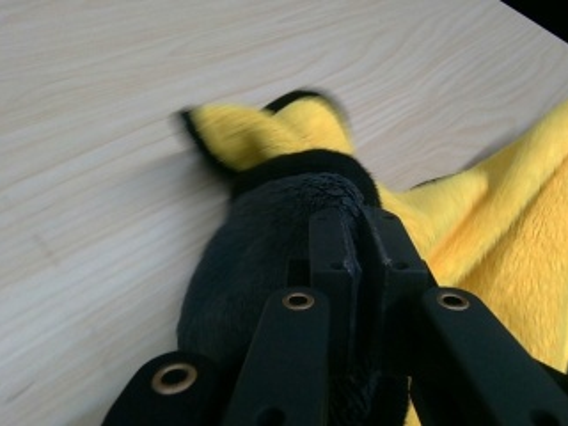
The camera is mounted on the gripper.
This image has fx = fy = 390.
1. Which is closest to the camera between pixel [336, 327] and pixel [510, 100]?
Should be pixel [336, 327].
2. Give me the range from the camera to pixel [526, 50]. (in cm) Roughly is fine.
Looks like 39 cm.
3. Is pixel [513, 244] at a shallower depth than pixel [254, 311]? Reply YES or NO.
NO
